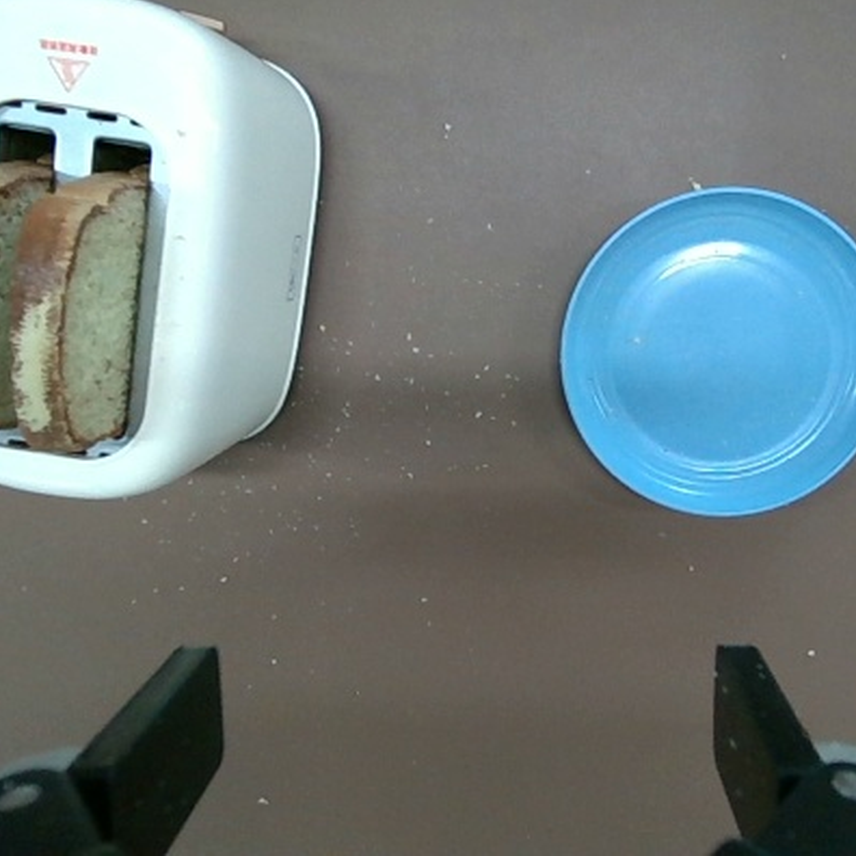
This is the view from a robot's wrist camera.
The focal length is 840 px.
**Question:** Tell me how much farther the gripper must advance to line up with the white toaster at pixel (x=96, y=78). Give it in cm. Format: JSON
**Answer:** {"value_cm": 19.6}

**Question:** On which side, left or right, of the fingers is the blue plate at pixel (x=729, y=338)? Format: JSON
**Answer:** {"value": "right"}

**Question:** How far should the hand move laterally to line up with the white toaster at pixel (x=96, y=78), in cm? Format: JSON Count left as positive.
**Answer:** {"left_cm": 16.8}

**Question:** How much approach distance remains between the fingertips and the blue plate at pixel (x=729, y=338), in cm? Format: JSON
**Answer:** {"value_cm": 35.7}

